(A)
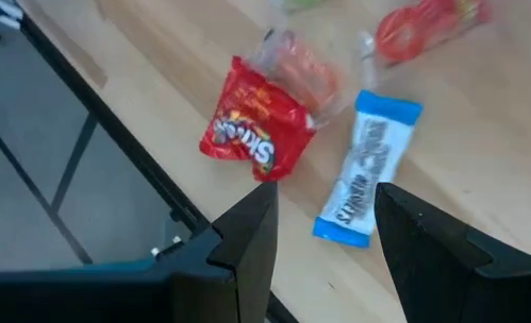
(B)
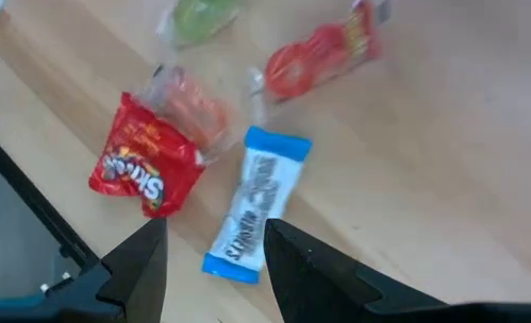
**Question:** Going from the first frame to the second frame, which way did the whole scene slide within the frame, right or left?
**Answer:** Left.

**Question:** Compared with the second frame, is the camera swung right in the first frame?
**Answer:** No.

